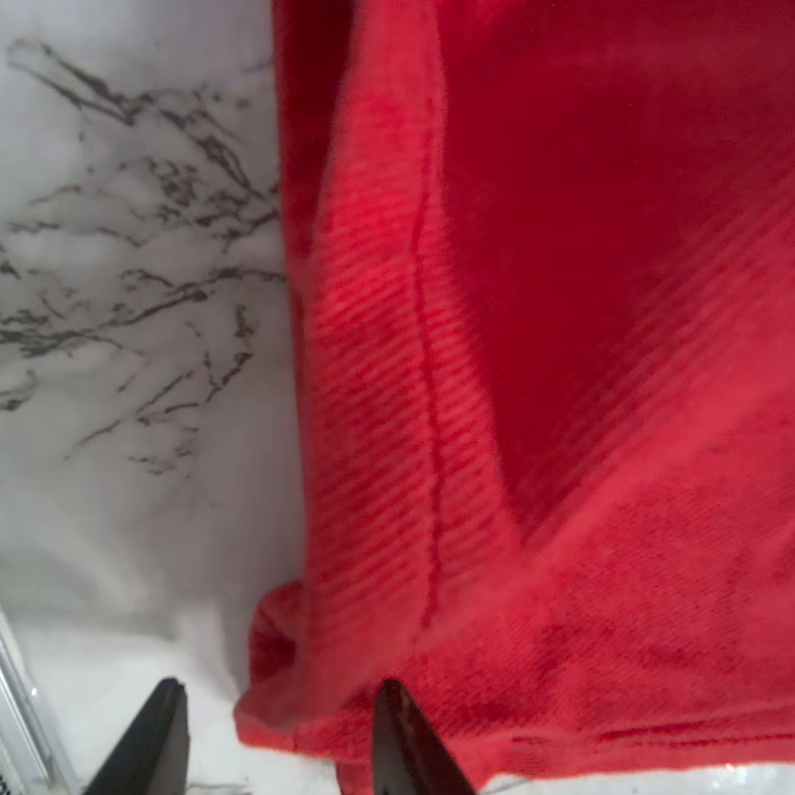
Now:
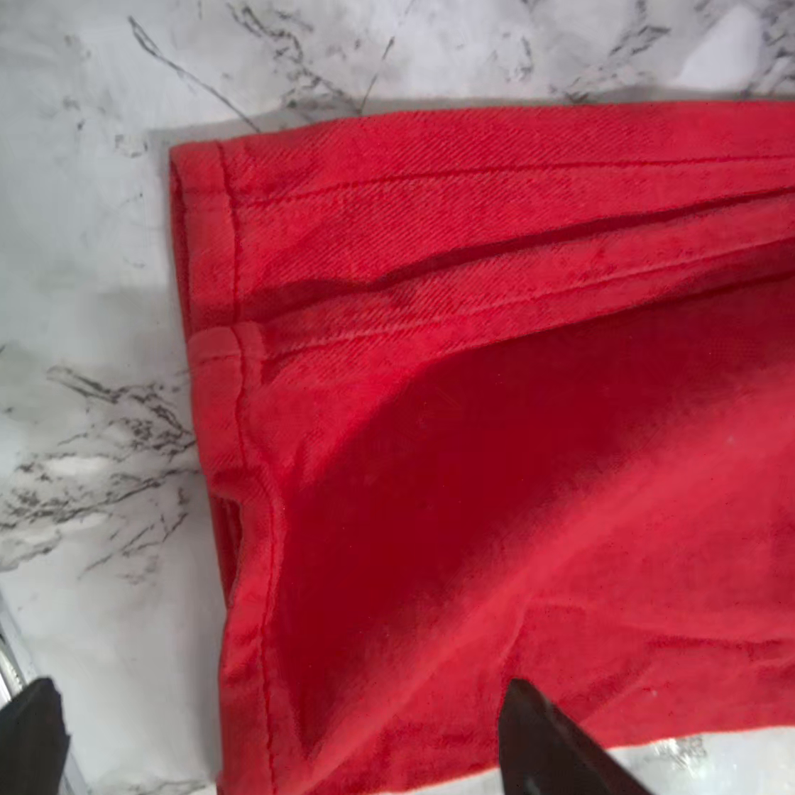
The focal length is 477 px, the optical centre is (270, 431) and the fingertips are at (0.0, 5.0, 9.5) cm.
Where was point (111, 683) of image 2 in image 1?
[117, 635]
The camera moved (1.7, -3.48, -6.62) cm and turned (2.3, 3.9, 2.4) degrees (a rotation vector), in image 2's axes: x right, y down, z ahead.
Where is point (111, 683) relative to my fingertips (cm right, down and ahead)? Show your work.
In image 1: (117, 635)
Lens distortion: small
Corrected for the turn = (117, 635) rotated by (-2.3, -3.9, -2.4) degrees = (87, 671)
Parallax in x = 87 − 111 = -24 px
Pixels from centre = 87 − 270 = -183 px
Depth = (focal length × move right − pixels from centre × move ahead) / parallax = (477 × 1.7 − (-183) × (-6.62)) / (-24) = (810.9 − 1211.46) / (-24) = -400.56 / (-24) = 16.7 cm
Right of the camera ≈ -5.6 cm
Down from the camera ≈ 8.2 cm
From the fingertips = (right, down, depth) − fingertips = (-5.6, 8.2, 16.7) − (0.0, 5.0, 9.5) = (-5.6, 3.2, 7.2) cm
Would closing now pinch that exact spot? no
